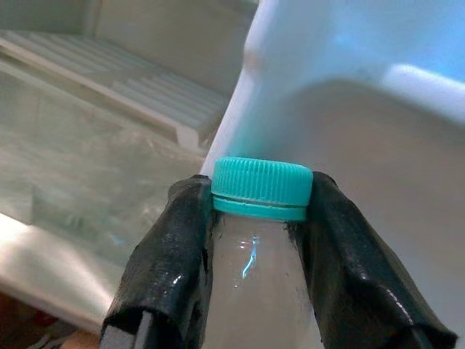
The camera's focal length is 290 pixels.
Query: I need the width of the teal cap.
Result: 0.016 m
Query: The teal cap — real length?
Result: 0.029 m
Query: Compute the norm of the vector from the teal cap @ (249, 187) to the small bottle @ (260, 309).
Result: 0.043 m
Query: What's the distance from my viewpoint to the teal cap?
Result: 0.081 m
